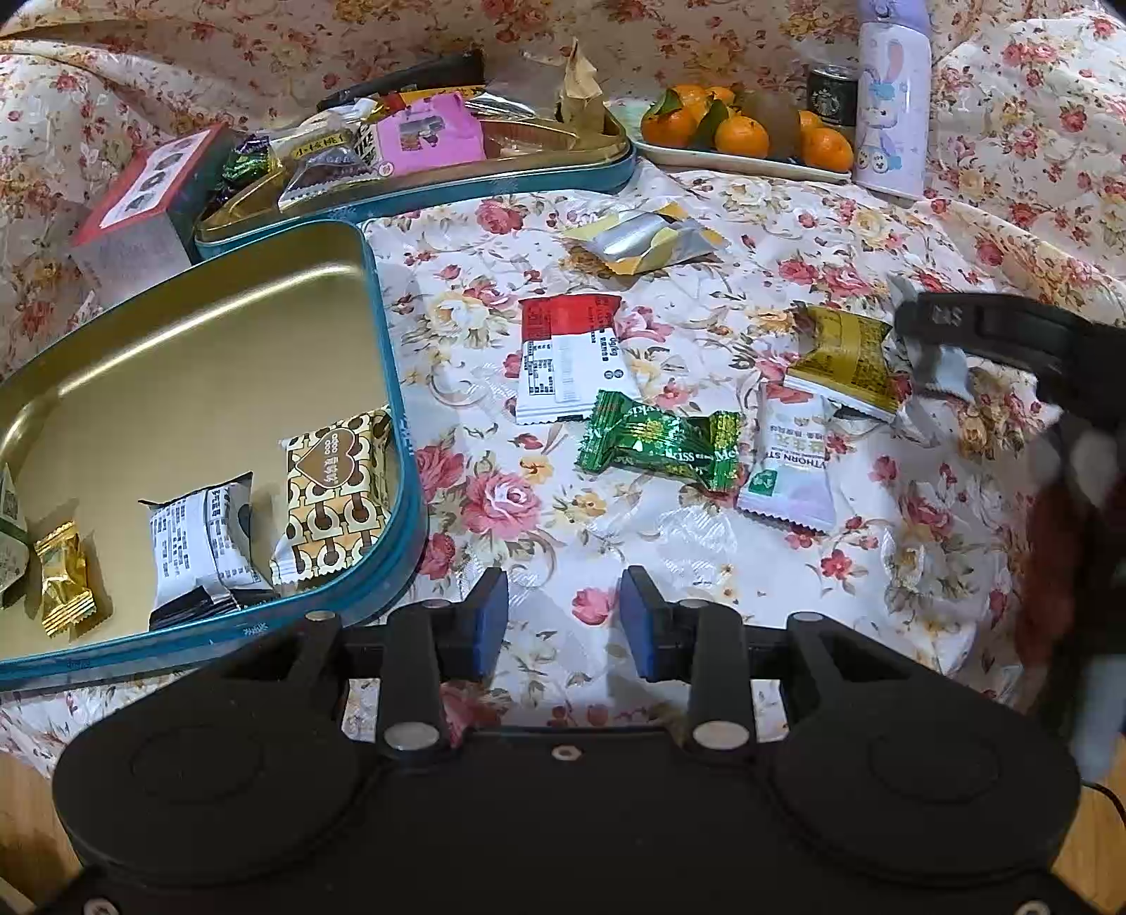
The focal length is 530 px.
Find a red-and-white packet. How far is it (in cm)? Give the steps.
Location: (571, 360)
Opposite edges: (521, 363), (619, 350)
Size in the image = sqrt((619 - 521)^2 + (363 - 350)^2) = 99 px
Actual size ≈ 4.1 cm
Depth = focal length * actual size / size in the image = 530 * 4.1 / 99 = 21.9 cm
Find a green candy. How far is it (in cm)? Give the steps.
Location: (659, 440)
Opposite edges: (585, 430), (737, 452)
Size in the image = sqrt((737 - 585)^2 + (452 - 430)^2) = 154 px
Actual size ≈ 5.7 cm
Depth = focal length * actual size / size in the image = 530 * 5.7 / 154 = 19.6 cm
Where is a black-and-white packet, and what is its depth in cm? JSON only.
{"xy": [205, 543], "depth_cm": 14.7}
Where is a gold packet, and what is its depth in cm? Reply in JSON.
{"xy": [845, 360], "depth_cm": 19.8}
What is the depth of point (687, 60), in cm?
36.3
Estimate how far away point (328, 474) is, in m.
0.169
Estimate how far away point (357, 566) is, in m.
0.135
